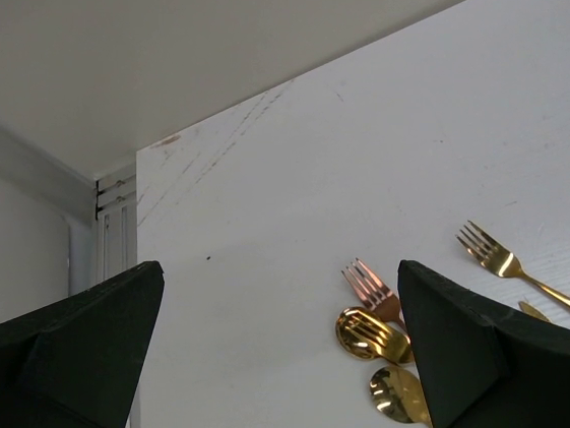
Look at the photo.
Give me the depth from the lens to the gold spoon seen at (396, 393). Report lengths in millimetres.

Roughly 309 millimetres.

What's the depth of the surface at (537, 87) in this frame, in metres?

0.394 metres, roughly.

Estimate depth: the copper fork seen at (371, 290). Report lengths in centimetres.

The copper fork seen at (371, 290) sits about 35.6 centimetres away.

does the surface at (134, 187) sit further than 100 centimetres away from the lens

no

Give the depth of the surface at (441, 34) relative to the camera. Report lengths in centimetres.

47.3 centimetres, roughly.

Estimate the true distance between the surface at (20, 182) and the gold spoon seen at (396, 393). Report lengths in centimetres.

It's about 58.6 centimetres.

